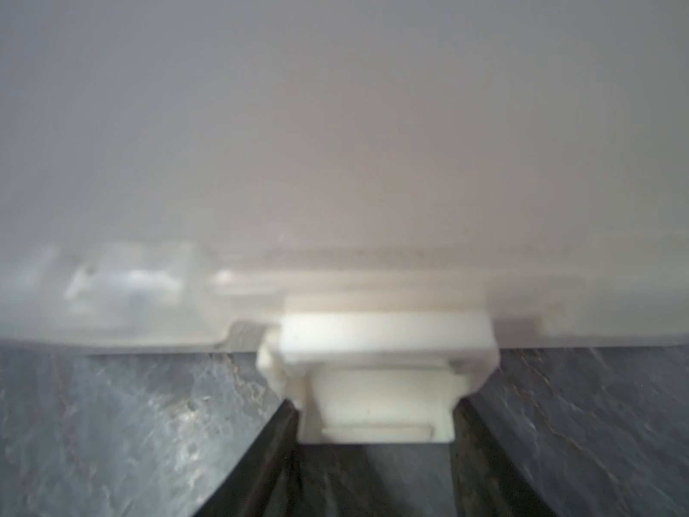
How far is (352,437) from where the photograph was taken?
95 mm

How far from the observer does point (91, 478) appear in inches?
4.01

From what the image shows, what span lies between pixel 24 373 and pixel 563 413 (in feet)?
0.642

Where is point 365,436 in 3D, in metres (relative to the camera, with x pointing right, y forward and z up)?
(0.007, 0.094, -0.054)

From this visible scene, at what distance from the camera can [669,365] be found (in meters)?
0.096

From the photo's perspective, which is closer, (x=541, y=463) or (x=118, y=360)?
(x=541, y=463)

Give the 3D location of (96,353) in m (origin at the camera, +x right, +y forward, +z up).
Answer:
(-0.094, 0.120, -0.034)

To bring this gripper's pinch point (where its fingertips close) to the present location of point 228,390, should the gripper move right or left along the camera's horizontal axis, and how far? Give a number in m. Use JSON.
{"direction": "left", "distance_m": 0.050}

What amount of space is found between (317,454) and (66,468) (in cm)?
8.2

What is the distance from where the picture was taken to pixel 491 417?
9.6 cm

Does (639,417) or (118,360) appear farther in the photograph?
(118,360)

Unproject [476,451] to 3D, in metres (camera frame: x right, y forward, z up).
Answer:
(0.033, 0.070, -0.045)

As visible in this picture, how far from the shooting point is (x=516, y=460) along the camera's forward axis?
0.295 feet

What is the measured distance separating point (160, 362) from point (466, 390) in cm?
11.0

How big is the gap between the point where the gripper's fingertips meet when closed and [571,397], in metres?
0.071

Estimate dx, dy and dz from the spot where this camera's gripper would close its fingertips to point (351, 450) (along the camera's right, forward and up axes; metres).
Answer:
(-0.006, 0.001, -0.010)

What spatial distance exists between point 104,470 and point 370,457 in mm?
87

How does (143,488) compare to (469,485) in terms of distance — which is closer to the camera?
(469,485)

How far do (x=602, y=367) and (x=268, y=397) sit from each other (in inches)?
4.79

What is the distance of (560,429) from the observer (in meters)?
0.092

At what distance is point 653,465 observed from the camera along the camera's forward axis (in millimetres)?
85

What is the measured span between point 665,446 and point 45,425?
8.24 inches

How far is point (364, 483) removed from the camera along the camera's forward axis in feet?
0.304

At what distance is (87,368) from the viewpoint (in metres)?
0.118
